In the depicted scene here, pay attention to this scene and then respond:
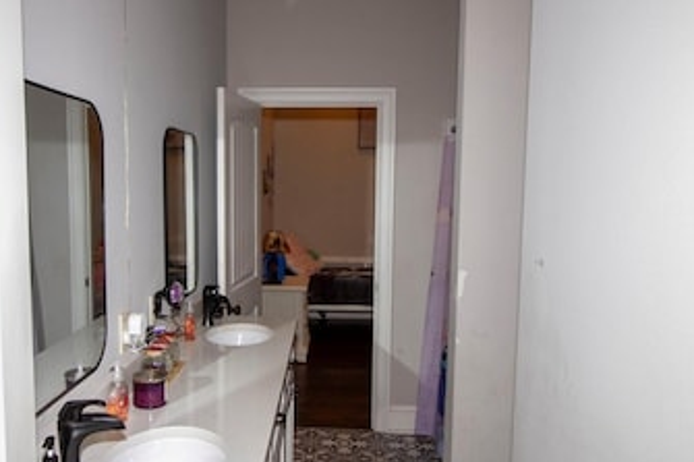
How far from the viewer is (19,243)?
2.78ft

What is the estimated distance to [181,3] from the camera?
2.66 m

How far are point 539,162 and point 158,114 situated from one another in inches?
63.4

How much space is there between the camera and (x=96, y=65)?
1697 mm

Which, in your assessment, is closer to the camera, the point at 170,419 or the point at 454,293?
the point at 170,419

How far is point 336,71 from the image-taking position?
3798 millimetres

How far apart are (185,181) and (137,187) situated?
679mm

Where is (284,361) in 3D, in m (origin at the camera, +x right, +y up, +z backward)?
(-0.25, -0.51, -2.27)

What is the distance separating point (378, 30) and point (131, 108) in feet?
7.14

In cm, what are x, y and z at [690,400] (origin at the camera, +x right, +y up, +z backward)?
(43, -22, -78)

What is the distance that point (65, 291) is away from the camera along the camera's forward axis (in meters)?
1.48

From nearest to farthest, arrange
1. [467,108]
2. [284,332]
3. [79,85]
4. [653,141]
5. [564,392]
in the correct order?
1. [653,141]
2. [564,392]
3. [79,85]
4. [467,108]
5. [284,332]

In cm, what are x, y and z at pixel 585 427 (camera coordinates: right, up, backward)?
(40, -34, -103)

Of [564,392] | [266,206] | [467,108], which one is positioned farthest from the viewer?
[266,206]

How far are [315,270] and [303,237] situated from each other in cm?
102

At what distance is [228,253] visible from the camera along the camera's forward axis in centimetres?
325

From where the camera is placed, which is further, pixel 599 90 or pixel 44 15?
pixel 44 15

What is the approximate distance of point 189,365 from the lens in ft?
7.11

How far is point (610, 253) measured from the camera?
3.17 feet

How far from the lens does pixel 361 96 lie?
12.5 feet

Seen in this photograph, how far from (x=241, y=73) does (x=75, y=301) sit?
8.38ft

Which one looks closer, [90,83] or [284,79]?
[90,83]

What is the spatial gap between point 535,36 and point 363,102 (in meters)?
2.60
